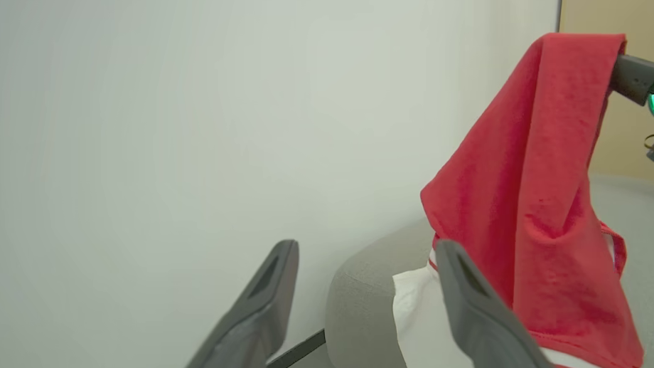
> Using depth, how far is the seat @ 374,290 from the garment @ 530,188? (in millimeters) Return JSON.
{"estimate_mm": 457}
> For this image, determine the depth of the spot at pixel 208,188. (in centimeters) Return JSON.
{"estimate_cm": 76}
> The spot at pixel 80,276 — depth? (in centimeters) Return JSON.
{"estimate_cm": 63}
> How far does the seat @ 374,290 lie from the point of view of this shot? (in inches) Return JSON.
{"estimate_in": 25}
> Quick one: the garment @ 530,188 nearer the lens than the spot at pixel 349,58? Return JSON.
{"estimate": true}
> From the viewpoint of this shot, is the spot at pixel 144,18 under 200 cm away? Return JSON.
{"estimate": true}
